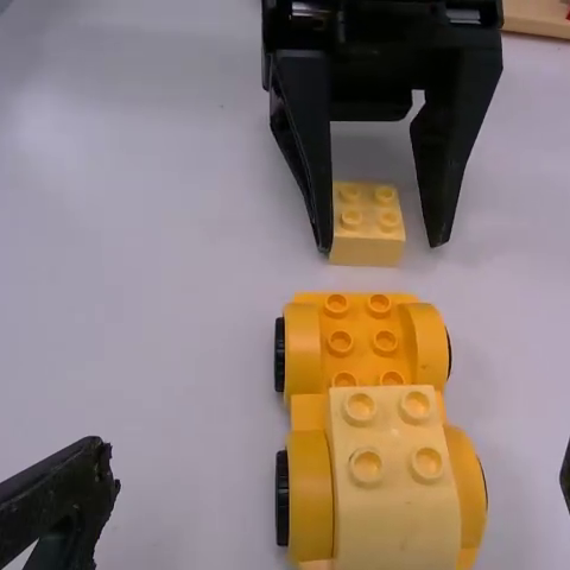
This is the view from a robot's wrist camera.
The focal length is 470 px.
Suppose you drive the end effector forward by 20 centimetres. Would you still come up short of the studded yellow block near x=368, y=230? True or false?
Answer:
false
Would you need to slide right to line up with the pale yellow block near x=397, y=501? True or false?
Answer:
true
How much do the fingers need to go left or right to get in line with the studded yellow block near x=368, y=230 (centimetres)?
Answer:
right: 1.4 centimetres
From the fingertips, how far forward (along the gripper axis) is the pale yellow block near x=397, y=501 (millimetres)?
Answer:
14 millimetres
